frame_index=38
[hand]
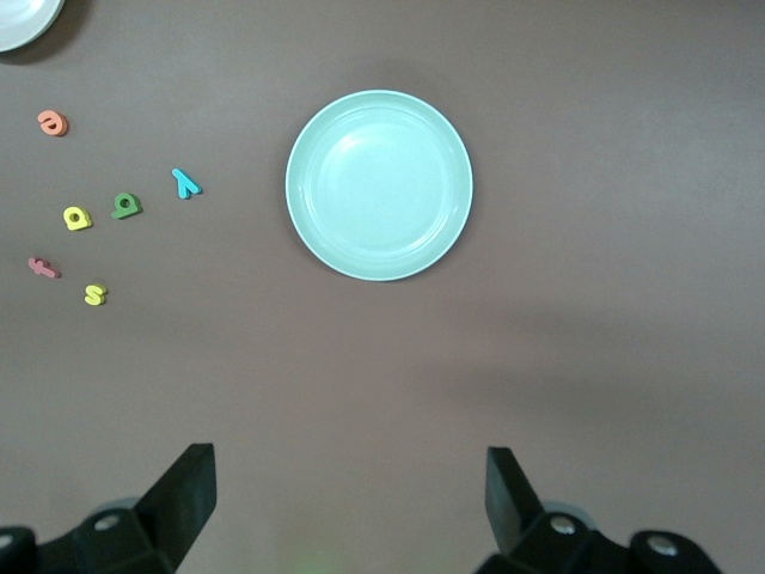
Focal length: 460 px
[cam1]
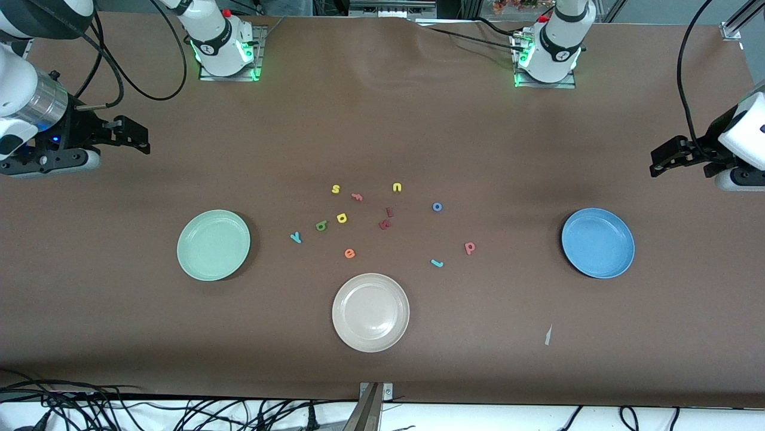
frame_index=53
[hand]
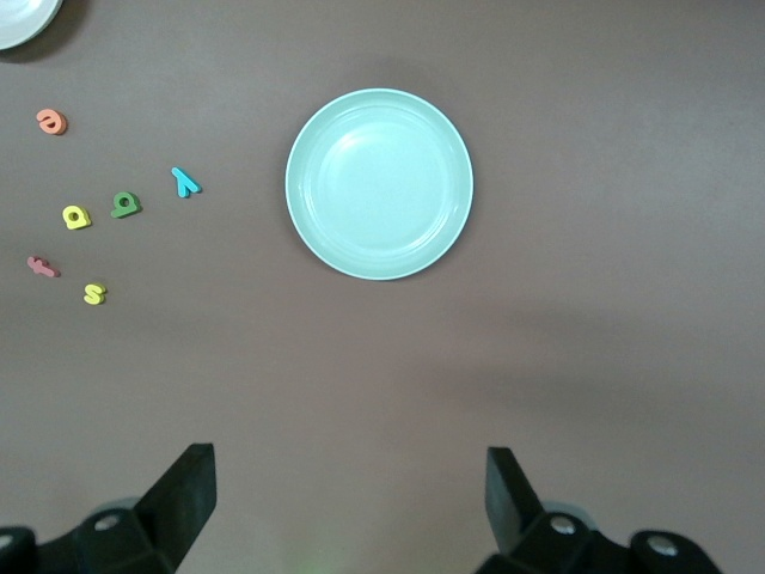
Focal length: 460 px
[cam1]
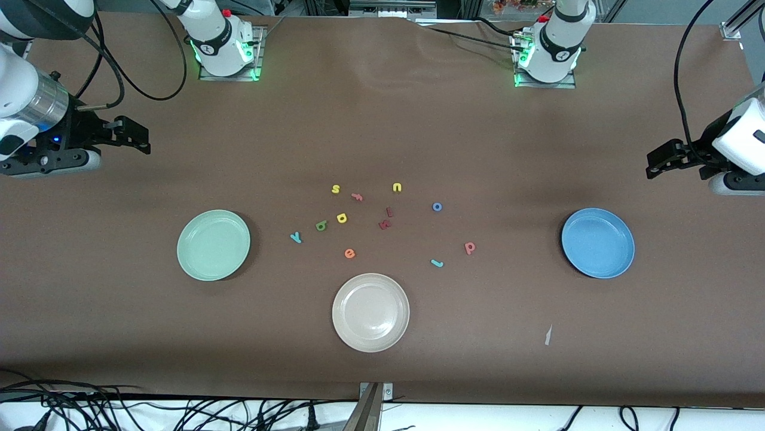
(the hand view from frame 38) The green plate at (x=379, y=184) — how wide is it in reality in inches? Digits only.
7.8
